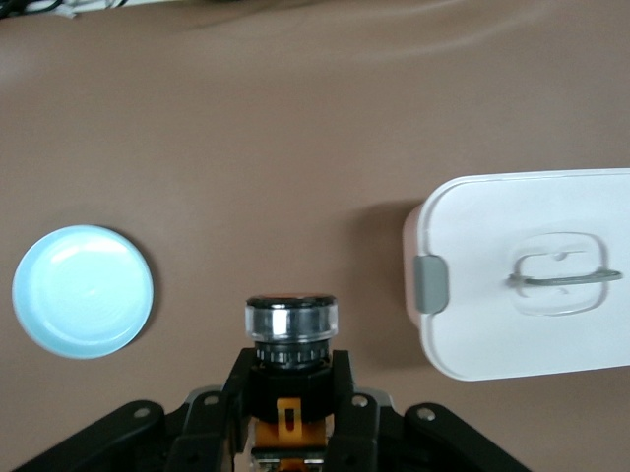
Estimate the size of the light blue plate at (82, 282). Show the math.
Actual size ≈ 18.7 cm
Edge pixels: (13, 292), (153, 292)
Size in the image = 153 − 13 = 140 px
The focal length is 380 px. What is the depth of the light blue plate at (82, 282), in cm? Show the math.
Depth = focal length × actual size ÷ size in the image = 380 × 18.7 ÷ 140 = 50.8 cm
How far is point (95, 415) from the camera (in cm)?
55.1
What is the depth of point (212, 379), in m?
0.563
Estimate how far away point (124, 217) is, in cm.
54.3
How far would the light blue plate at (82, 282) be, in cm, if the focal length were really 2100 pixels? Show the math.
Depth = focal length × actual size ÷ size in the image = 2100 × 18.7 ÷ 140 = 280.5 cm
